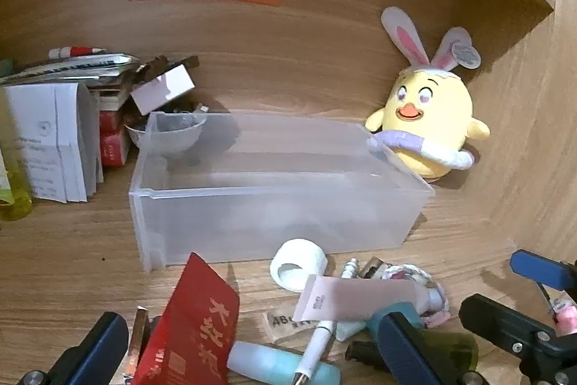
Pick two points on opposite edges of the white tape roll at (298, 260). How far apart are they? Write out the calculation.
Actual span ≈ 4.2 cm
Edge pixels: (275, 281), (318, 246)
Apparent span = √((318 − 275)² + (281 − 246)²) = 55 px
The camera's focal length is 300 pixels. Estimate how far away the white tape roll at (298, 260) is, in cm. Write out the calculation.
Depth = focal length × actual span ÷ apparent span = 300 × 4.2 ÷ 55 = 22.9 cm
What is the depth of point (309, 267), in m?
0.21
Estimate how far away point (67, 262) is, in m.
0.23
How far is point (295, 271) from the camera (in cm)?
22.3
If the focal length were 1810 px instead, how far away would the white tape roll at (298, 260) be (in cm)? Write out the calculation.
Depth = focal length × actual span ÷ apparent span = 1810 × 4.2 ÷ 55 = 138.2 cm
